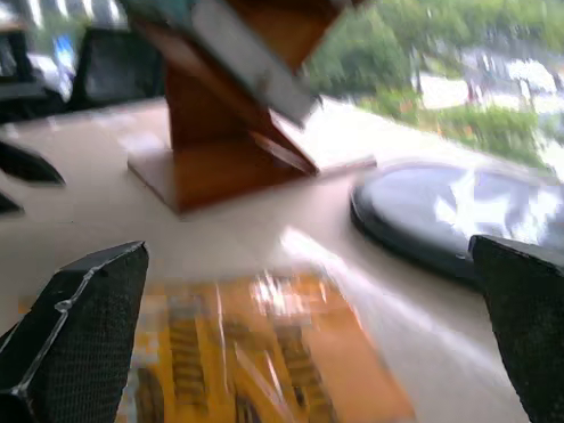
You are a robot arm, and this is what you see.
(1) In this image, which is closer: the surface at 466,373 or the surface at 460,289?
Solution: The surface at 466,373
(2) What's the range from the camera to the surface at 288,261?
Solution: About 0.369 m
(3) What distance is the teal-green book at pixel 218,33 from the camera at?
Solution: About 0.300 m
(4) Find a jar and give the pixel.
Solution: Not in this picture
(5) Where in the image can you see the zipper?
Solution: No zipper in this image
